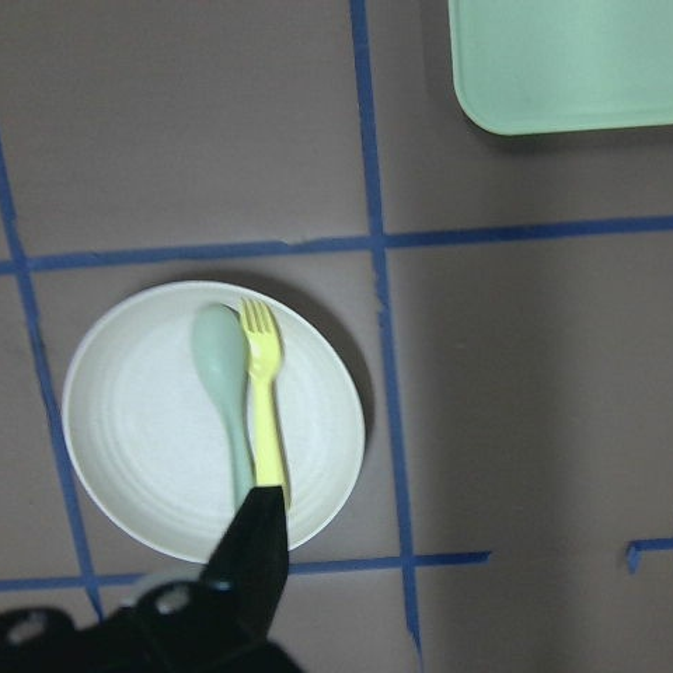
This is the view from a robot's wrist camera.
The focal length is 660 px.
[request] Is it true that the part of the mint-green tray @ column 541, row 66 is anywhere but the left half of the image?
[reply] yes
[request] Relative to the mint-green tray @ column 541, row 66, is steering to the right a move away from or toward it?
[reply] toward
